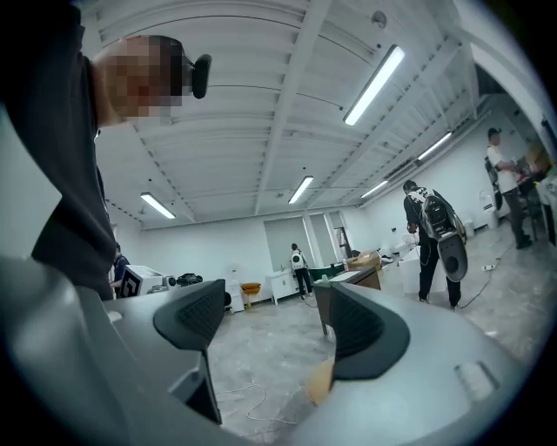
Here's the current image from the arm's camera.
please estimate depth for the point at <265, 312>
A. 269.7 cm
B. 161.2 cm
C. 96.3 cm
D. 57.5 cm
A
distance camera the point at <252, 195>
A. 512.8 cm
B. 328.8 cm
B
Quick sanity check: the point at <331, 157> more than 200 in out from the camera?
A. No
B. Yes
A
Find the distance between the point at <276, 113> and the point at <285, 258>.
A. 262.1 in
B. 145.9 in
B
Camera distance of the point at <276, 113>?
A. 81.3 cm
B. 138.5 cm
B
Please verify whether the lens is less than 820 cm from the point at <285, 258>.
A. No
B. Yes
B
